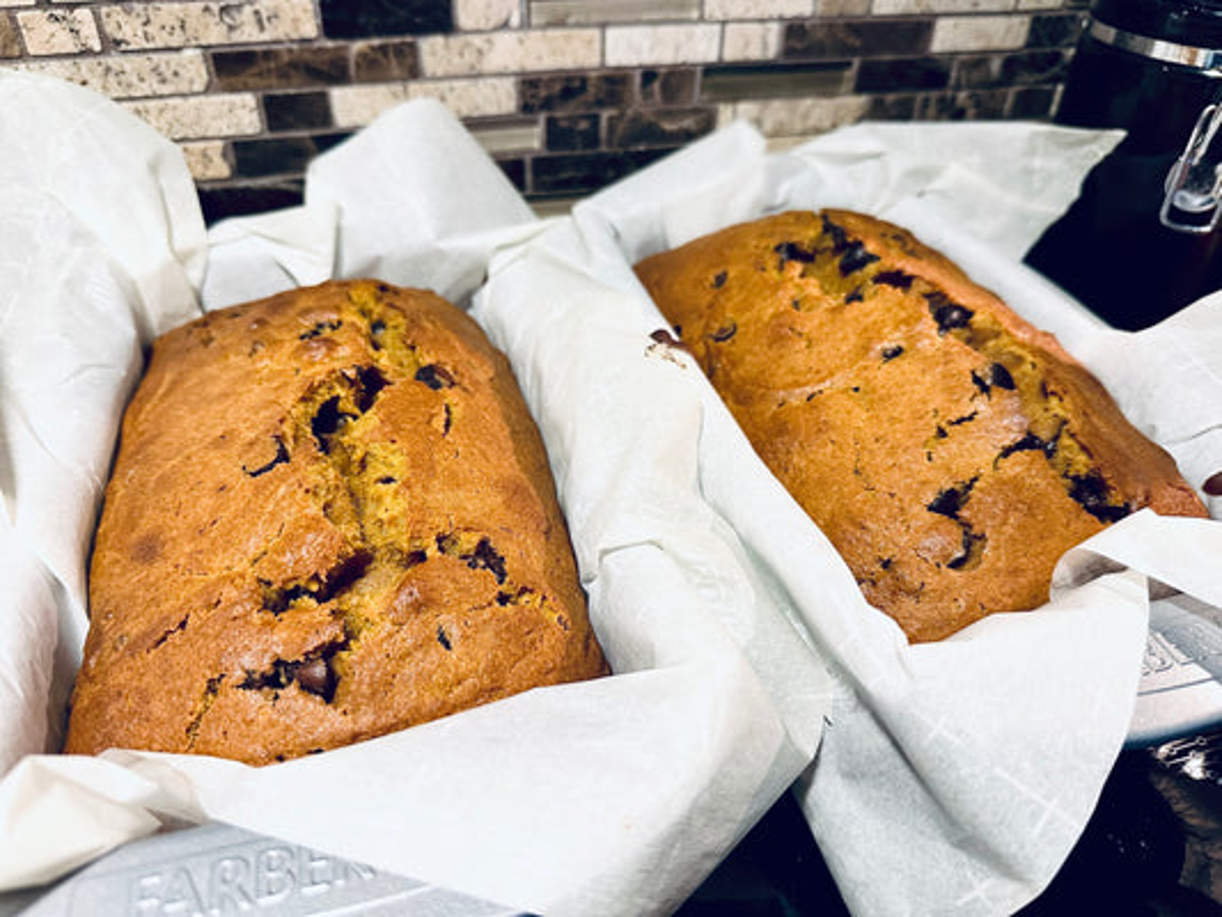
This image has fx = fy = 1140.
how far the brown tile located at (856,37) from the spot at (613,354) 9.7in
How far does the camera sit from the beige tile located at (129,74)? 19.7in
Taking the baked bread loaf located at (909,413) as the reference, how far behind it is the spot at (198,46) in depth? 3.0in
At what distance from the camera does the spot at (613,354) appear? 17.2in
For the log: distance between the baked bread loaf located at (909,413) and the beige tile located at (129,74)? 14.3in
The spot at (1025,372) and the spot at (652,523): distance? 6.3in
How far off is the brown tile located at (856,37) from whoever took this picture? 22.3in
